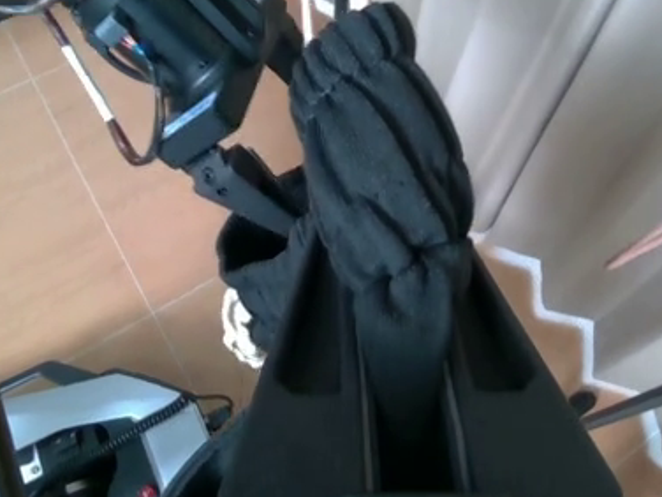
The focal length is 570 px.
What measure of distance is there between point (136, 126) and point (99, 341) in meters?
0.580

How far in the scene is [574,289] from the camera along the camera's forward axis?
1.219 m

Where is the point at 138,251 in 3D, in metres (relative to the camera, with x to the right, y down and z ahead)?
(-0.476, 0.006, 1.405)

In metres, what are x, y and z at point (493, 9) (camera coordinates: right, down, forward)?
(0.289, -0.424, 0.989)

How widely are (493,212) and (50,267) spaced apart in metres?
1.059

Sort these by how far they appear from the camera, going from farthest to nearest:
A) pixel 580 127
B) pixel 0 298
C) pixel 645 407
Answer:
pixel 0 298, pixel 580 127, pixel 645 407

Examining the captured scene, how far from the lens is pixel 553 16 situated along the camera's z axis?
920 mm

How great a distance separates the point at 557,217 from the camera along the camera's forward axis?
1.193 metres

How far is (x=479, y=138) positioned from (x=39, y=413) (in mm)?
1045

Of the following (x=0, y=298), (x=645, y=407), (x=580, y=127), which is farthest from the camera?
(x=0, y=298)

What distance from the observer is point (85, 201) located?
145.3 cm

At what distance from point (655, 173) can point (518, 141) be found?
27.3cm

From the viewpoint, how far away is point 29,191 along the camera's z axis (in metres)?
1.448

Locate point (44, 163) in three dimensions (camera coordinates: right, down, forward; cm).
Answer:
(-75.3, -22.5, 148.9)

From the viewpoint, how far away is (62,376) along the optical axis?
3.398 feet

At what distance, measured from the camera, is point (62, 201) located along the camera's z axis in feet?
4.744

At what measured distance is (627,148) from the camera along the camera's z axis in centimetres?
94.8

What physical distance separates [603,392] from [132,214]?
1.208m

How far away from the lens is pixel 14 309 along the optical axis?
4.319 feet

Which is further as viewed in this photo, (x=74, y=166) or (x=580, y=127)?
(x=74, y=166)

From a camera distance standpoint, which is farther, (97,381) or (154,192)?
(154,192)

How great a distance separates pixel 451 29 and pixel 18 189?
1129 mm

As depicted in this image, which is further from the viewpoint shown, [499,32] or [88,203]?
[88,203]
